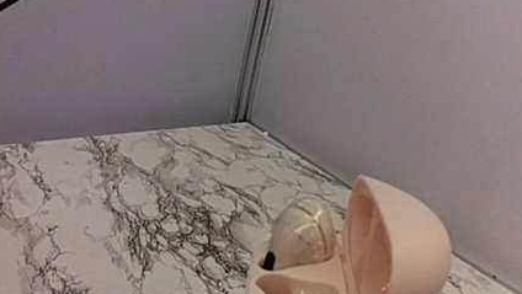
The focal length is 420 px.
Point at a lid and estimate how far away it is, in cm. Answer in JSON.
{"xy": [397, 242], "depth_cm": 7.3}
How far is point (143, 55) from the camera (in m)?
0.781
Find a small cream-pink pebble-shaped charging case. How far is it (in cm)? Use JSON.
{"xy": [381, 282], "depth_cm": 7.4}
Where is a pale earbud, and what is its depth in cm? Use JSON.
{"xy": [301, 230], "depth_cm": 8.8}
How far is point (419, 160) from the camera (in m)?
0.673
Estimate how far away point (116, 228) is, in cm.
48.5
